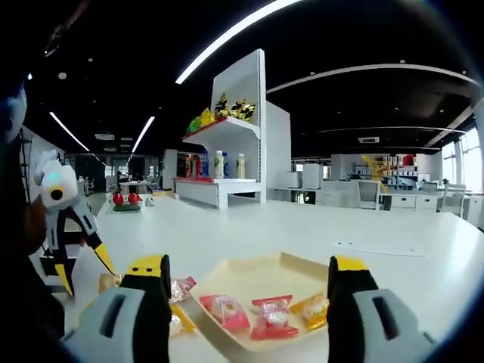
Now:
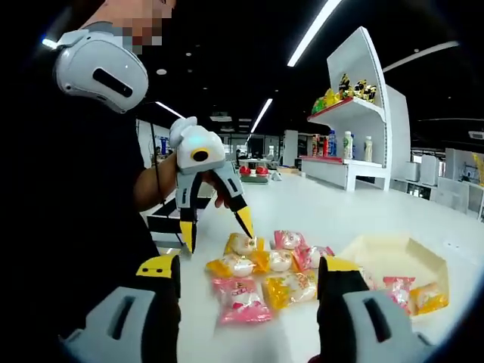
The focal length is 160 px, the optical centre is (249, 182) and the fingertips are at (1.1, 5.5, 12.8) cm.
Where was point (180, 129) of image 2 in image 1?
[42, 164]
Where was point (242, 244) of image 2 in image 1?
[111, 283]
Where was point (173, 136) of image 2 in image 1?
[37, 171]
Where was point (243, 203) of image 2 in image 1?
[98, 240]
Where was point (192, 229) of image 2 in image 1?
[65, 272]
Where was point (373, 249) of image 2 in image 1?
[240, 272]
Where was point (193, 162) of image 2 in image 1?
[53, 200]
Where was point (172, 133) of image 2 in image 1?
[37, 170]
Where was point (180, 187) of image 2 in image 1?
[48, 228]
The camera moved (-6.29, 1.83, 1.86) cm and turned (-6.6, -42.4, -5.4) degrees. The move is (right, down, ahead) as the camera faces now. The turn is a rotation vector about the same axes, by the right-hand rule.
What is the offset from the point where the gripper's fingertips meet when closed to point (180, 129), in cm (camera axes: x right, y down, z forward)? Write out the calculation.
Match in image 1: (42, 164)
Lens distortion: too large to triangulate
Estimated depth ≈ 22.1 cm
Right of the camera ≈ -10.7 cm
Down from the camera ≈ -8.2 cm
From the fingertips = (right, down, depth) - fingertips = (-10.7, -8.2, 22.1) - (1.1, 5.5, 12.8) = (-11.8, -13.7, 9.3) cm
Between the fingers? no
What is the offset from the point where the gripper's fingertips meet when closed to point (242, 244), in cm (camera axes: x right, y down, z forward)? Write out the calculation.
Match in image 1: (111, 283)
Lens distortion: too large to triangulate
Estimated depth ≈ 23.3 cm
Right of the camera ≈ -1.1 cm
Down from the camera ≈ 9.6 cm
From the fingertips = (right, down, depth) - fingertips = (-1.1, 9.6, 23.3) - (1.1, 5.5, 12.8) = (-2.2, 4.1, 10.5) cm
Between the fingers? no
